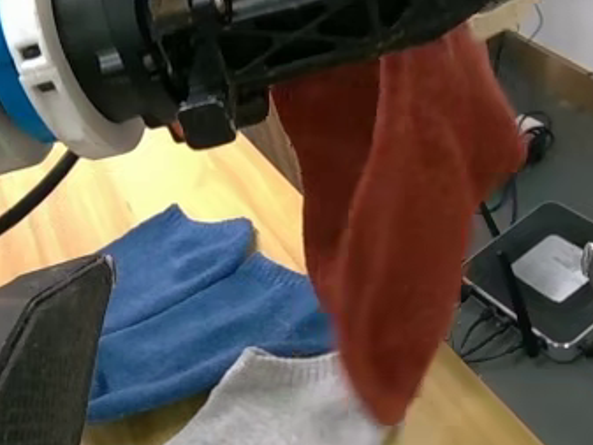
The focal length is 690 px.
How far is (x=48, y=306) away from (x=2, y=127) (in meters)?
0.129

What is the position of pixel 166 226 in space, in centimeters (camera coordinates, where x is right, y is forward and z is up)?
(-9.3, 49.4, -0.2)

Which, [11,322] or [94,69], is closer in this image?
[11,322]

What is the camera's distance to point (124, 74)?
171 mm

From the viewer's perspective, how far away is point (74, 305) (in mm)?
90

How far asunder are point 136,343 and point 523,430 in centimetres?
22.2

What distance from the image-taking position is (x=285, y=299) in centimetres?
40.4

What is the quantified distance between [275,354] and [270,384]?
2.0 cm

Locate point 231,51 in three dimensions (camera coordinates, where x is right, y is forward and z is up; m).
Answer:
(-0.016, 0.165, 0.041)

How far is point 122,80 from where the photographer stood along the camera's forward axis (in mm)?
172

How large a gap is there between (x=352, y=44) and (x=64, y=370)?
10.9 cm

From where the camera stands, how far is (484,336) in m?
1.155

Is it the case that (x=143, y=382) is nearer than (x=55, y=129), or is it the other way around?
(x=55, y=129)

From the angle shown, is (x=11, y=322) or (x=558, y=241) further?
(x=558, y=241)

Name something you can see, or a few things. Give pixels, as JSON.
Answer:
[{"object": "rust-red sock", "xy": [389, 192]}]

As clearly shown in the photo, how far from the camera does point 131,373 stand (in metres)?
0.396

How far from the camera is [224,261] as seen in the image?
44.0 centimetres

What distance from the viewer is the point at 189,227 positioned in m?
0.485
